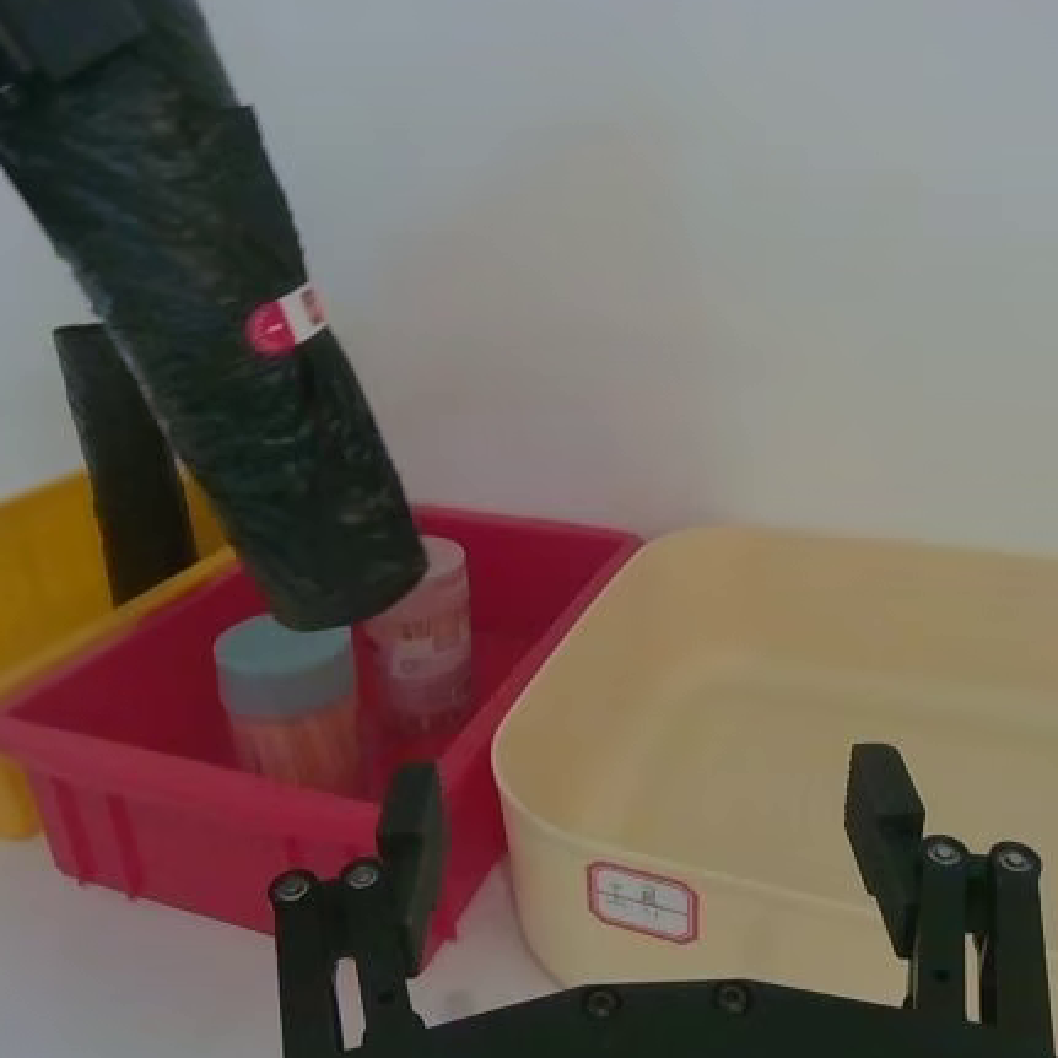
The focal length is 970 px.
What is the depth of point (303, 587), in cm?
23.7
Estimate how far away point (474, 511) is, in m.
0.517
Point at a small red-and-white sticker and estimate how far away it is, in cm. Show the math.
Location: (639, 902)
Edges: (591, 889), (697, 917)
Size in pixels = sqrt((697 - 591)^2 + (917 - 889)^2) = 110 px
Physical size ≈ 3.0 cm
Depth = focal length * physical size / size in pixels = 970 * 3.0 / 110 = 26.5 cm
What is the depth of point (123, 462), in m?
0.482
